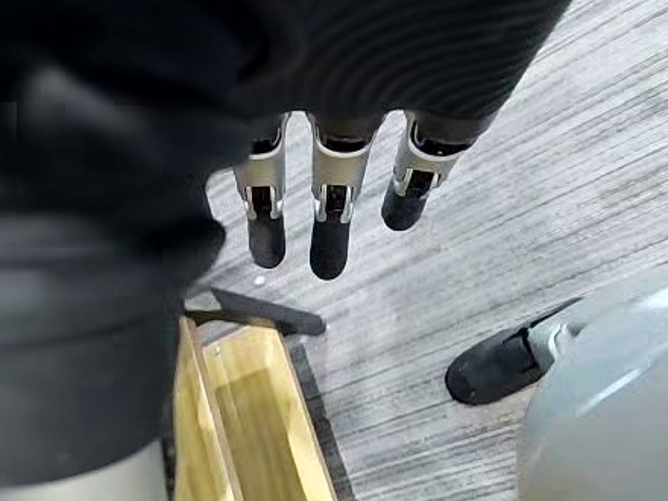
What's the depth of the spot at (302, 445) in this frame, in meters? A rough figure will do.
Somewhere near 0.49m.
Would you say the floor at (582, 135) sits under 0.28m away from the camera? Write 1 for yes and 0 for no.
0
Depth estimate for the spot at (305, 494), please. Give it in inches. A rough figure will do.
19in.
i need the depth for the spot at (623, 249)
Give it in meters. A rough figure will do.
Approximately 0.50m.
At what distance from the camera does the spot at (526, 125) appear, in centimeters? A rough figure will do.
I'd estimate 56cm.
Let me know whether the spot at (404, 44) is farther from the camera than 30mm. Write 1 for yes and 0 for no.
1
